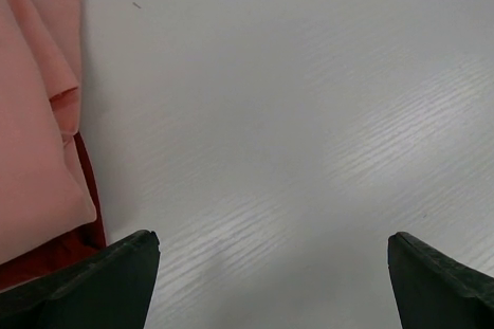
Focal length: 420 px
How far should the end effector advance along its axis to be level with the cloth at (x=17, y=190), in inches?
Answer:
1.5 in
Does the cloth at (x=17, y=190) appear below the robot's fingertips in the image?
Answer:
No
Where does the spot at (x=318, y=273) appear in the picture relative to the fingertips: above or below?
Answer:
Below
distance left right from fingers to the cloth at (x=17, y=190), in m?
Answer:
Left: 0.119 m
